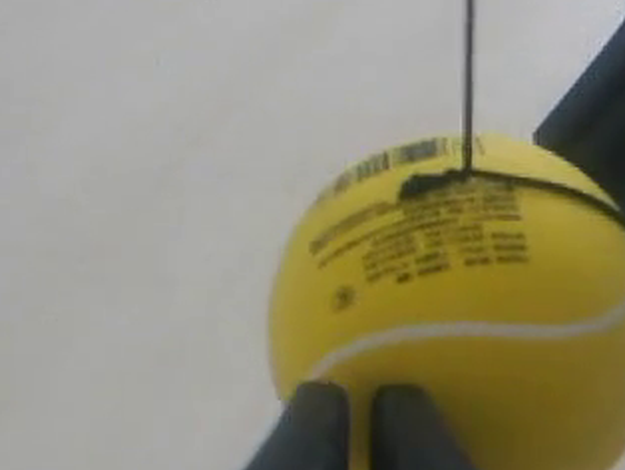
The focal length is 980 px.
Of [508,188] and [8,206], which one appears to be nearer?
[508,188]

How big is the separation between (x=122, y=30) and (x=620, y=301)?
436 mm

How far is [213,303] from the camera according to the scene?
35.1cm

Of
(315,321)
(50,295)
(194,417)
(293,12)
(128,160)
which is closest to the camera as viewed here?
(315,321)

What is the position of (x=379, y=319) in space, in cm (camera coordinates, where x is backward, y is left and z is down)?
(-11.8, -0.8, 1.0)

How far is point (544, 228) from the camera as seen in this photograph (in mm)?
120

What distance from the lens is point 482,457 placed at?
0.12 meters

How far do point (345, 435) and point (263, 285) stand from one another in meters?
0.25

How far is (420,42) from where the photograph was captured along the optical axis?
0.47m

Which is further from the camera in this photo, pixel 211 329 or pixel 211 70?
pixel 211 70

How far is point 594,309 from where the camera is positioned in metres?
0.12

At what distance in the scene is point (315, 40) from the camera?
48.6 cm

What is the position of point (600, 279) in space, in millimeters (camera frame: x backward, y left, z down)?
(-119, -36, 6)

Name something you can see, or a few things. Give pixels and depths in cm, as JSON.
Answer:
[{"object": "ball", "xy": [466, 345], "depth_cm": 11.6}]

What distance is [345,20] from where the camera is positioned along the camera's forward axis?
0.50 metres

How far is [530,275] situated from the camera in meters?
0.12

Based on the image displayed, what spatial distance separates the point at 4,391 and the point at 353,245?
0.791ft

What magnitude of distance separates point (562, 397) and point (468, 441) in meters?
0.01
